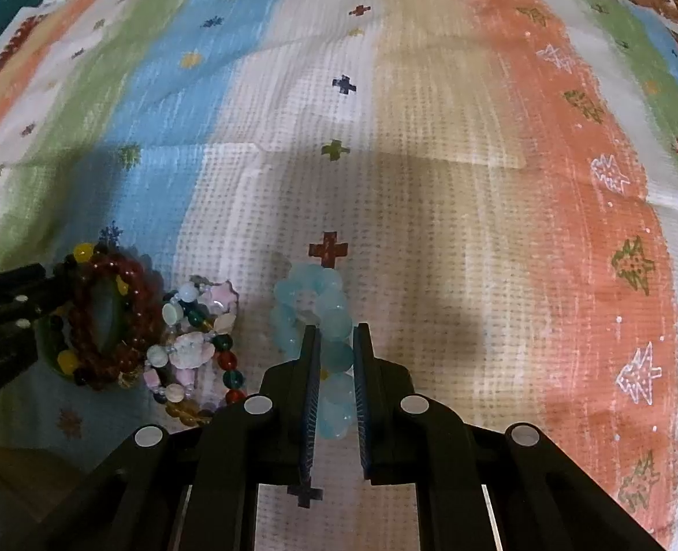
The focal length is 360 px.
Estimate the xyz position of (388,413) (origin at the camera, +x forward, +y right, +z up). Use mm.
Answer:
(82, 12, -34)

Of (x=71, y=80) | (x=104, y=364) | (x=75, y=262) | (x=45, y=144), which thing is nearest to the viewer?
(x=104, y=364)

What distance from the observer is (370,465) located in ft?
0.229

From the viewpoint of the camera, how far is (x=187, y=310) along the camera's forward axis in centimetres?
16.4

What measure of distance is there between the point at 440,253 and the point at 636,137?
0.737 feet

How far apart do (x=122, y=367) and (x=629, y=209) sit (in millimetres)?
318

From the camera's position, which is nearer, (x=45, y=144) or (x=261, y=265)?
(x=261, y=265)

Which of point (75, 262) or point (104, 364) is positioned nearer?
point (104, 364)

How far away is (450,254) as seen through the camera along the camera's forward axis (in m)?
0.172

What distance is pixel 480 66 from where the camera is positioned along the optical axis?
22.2cm

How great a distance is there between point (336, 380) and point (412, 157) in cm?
13.0

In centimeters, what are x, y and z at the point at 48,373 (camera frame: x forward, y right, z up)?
(16.0, -18.0, -6.4)

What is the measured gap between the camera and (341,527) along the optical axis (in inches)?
5.12

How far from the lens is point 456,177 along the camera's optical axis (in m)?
0.186

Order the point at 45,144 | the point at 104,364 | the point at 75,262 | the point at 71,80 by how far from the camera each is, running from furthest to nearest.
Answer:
the point at 71,80
the point at 45,144
the point at 75,262
the point at 104,364

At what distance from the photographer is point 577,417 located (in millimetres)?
143

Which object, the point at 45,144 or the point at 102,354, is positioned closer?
the point at 102,354

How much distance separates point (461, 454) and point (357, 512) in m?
0.098

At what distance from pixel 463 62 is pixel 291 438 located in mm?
269

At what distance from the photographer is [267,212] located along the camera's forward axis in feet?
0.603

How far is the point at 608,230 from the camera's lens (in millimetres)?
173

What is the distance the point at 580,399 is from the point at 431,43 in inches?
10.59

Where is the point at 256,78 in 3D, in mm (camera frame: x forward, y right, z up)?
(218, -58, 137)
